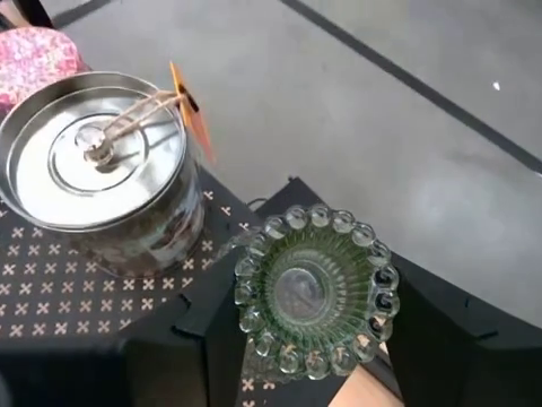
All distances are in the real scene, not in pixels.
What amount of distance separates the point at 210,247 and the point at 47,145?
0.11 meters

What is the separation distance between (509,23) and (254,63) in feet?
4.33

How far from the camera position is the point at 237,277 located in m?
0.08

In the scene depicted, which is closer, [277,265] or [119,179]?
[277,265]

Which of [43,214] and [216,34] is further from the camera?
[216,34]

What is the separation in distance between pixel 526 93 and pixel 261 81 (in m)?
1.18

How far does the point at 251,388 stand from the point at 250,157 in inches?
46.39

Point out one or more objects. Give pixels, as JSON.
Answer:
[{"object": "clear glass holder", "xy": [316, 287]}]

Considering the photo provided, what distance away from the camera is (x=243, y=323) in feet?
0.28

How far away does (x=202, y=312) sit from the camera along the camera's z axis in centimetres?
6.7

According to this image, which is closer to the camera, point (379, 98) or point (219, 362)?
point (219, 362)

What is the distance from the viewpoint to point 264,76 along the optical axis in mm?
1513

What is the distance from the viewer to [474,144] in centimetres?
144.7

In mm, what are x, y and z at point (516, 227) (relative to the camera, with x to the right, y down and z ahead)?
(900, 89, 1308)

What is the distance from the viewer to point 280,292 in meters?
0.09

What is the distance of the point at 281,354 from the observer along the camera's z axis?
84 mm

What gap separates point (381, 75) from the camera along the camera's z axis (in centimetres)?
156.4

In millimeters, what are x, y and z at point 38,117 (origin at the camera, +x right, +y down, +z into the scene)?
(-99, -37, 158)
